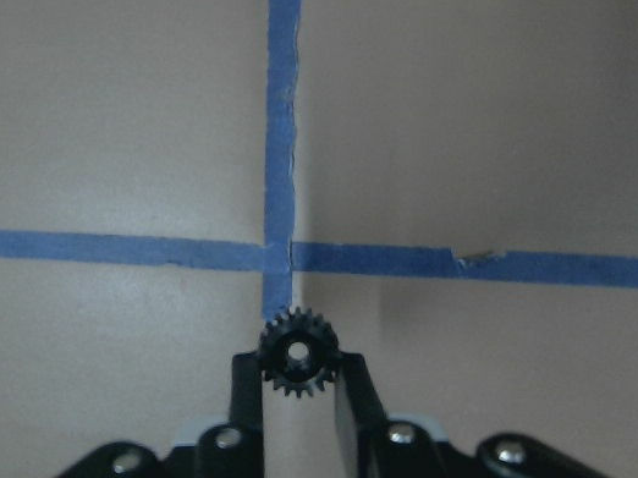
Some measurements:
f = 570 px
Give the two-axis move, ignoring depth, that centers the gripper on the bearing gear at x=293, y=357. Left: 1 millimetre, up: 10 millimetres.
